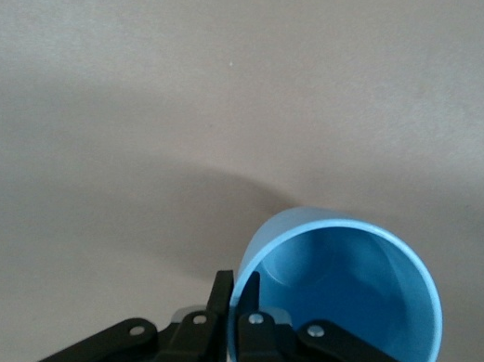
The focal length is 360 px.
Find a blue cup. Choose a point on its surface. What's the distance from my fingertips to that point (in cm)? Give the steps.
Where the fingertips would meet: pixel (236, 307), depth ≈ 16.4 cm
Blue cup: pixel (332, 266), depth ≈ 22.9 cm
Ahead = object depth − fingertip depth = 22.9 − 16.4 = 6.5 cm
Right of the fingertips ≈ 5.7 cm
Down from the fingertips ≈ -0.1 cm
Straight-line distance = √(ahead² + right² + down²) = √(6.5² + 5.7² + (-0.1)²) = 8.6 cm
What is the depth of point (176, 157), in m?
0.238
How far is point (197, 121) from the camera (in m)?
0.234
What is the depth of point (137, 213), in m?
0.244
